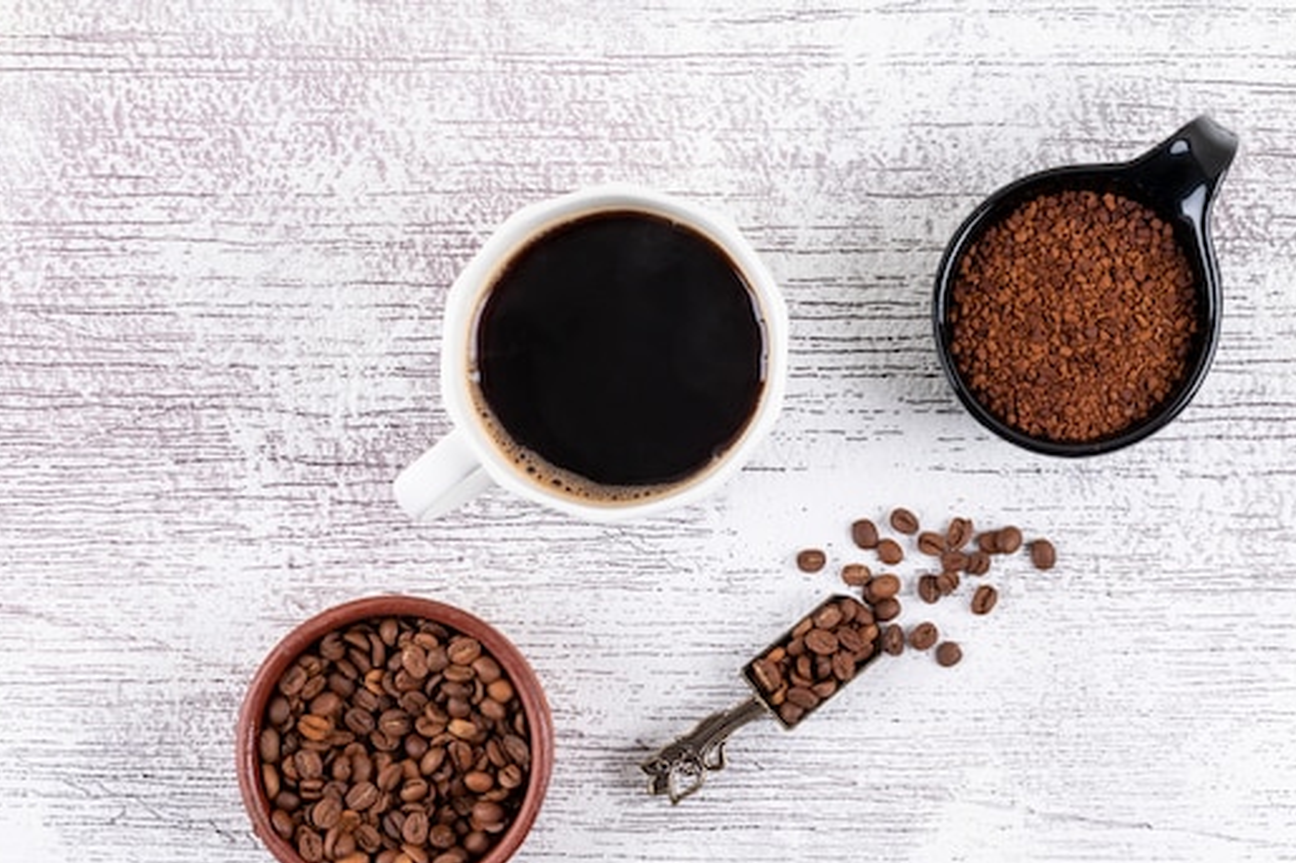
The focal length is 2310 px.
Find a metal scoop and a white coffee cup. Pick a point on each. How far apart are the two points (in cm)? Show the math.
Metal scoop: pixel (776, 690), depth ≈ 68.3 cm
White coffee cup: pixel (484, 434), depth ≈ 62.0 cm
Gap in the image plane ≈ 10.7 cm
Depth gap = 68.3 − 62.0 = 6.3 cm
Straight-line distance = √(gap in the image plane² + depth gap²) = √(10.7² + 6.3²) = 12.4 cm
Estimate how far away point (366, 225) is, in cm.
69.0
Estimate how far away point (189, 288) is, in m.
0.693
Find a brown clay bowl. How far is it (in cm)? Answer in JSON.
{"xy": [255, 763], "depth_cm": 65.2}
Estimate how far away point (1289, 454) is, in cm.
69.6
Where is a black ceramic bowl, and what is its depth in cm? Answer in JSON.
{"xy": [1151, 187], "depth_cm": 65.3}
